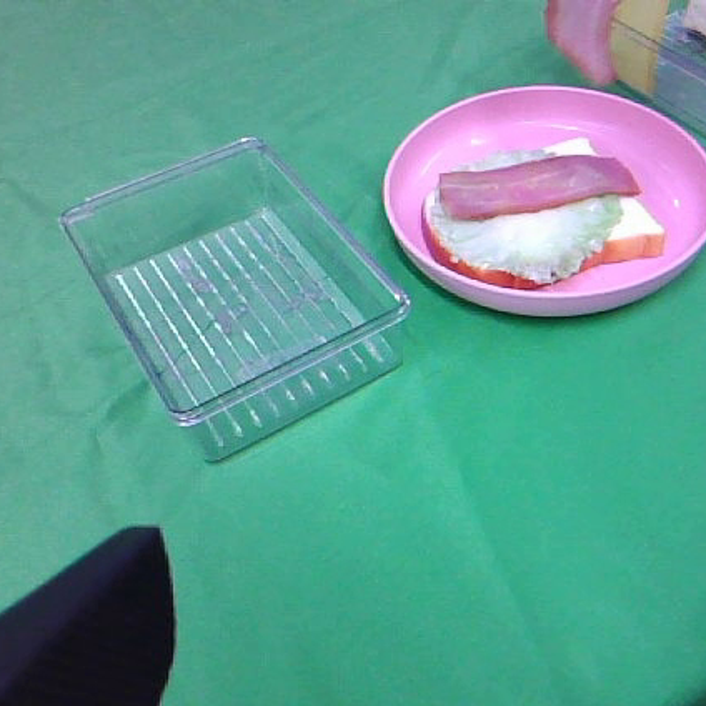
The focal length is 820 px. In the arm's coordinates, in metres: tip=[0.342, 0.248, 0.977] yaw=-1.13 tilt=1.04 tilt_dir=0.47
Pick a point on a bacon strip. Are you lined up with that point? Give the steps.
Bacon strip: pixel (553, 182)
Spot straight below the gripper: below the image
Gap right in the image ≈ 0.066 m
Gap up in the image ≈ 0.360 m
Image right, in the arm's axes = (cos(yaw), sin(yaw)) = (cos(-1.13), sin(-1.13)) = (0.427, -0.904)
Image up, in the arm's axes = (-sin(yaw), cos(yaw)) = (0.904, 0.427)
Move = gap right × image right + gap up × image up = 0.066 × (0.427, -0.904) + 0.360 × (0.904, 0.427) = (0.354, 0.094) m
Goal = tip + move = (0.342, 0.248) + (0.354, 0.094) = (0.696, 0.342) m
Distance to move = √(0.354² + 0.094²) = 0.366 m
Lined up (within 0.02 m)? 0.366 ≥ 0.02, so no
